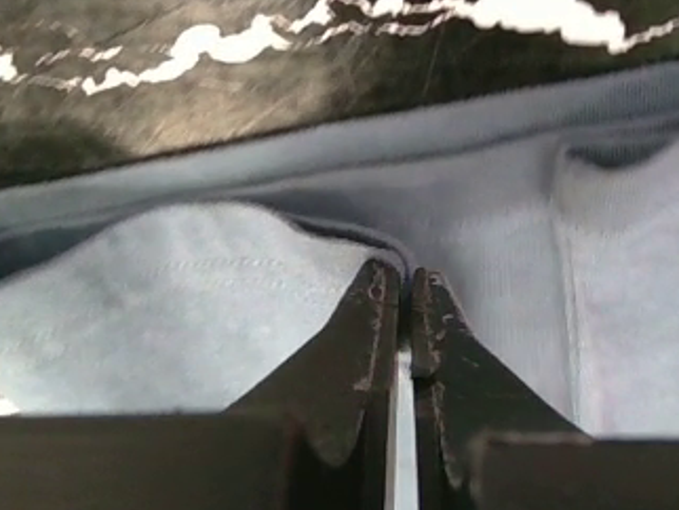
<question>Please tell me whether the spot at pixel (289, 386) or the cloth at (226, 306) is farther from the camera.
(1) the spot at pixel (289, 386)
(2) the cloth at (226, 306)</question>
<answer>2</answer>
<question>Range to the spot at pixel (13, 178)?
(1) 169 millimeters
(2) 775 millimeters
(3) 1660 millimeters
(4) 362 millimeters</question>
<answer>1</answer>
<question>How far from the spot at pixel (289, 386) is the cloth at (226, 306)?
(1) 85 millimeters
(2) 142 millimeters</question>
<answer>1</answer>
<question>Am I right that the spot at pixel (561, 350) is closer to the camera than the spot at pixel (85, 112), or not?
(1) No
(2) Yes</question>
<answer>1</answer>
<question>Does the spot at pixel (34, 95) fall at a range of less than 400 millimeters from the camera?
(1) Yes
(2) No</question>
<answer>1</answer>
